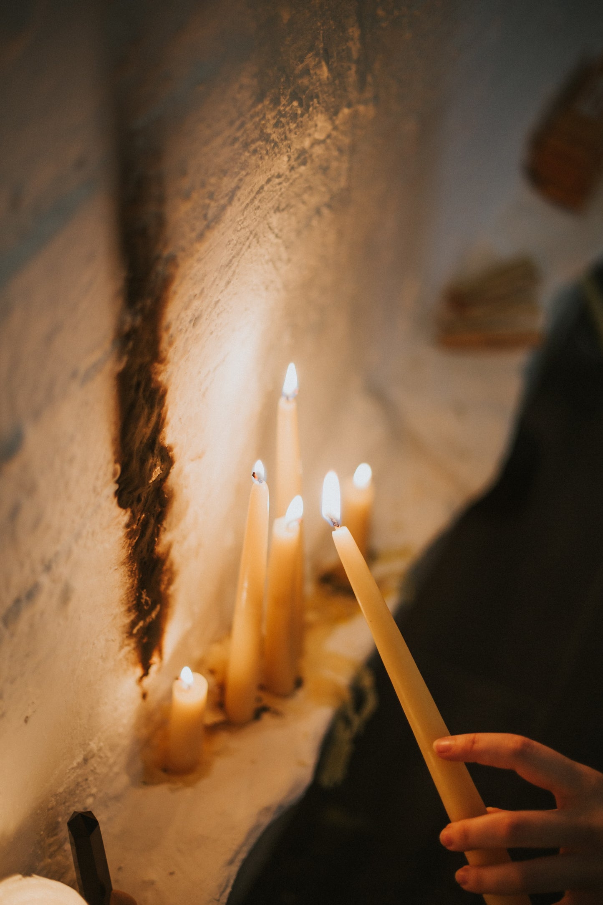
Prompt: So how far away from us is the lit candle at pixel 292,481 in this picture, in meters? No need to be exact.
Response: 0.51

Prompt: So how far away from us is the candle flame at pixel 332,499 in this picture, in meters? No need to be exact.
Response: 0.46

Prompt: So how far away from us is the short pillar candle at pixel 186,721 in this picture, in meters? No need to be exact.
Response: 0.49

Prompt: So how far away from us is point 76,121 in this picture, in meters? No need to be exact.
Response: 0.33

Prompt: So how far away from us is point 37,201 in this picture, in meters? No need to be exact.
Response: 0.32

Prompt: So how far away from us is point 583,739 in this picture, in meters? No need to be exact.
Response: 0.60

